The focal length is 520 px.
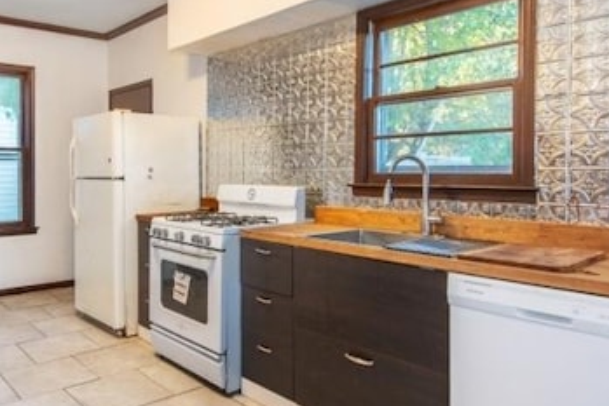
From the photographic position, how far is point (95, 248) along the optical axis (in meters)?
3.82

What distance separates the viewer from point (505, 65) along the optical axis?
2534 mm

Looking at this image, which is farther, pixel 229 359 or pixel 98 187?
pixel 98 187

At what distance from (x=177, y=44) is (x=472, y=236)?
2382 millimetres

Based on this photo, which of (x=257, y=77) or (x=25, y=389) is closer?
(x=25, y=389)

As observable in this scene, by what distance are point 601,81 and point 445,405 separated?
4.51ft

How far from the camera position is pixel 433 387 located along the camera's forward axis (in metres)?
2.09

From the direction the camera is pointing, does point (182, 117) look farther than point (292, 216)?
Yes

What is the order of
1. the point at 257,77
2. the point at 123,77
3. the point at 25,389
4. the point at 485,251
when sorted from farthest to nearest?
the point at 123,77 > the point at 257,77 > the point at 25,389 > the point at 485,251

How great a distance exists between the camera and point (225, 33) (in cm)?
333

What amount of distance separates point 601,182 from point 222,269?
173 cm

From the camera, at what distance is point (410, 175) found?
285cm

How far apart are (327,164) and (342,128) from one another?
0.24 m

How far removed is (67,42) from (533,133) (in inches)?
171

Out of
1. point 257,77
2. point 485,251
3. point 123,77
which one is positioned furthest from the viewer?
point 123,77

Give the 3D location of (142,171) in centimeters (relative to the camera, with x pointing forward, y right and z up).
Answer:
(369, -120, 23)

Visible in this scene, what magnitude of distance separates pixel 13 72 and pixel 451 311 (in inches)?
174

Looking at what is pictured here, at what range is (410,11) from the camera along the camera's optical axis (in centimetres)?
281

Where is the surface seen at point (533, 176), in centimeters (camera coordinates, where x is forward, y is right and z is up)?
(243, 94, 12)

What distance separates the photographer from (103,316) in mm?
3770

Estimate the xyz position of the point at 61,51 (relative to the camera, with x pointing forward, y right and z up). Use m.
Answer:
(4.84, -2.44, 1.53)

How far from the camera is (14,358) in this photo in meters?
3.15

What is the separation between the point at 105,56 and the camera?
17.1 feet
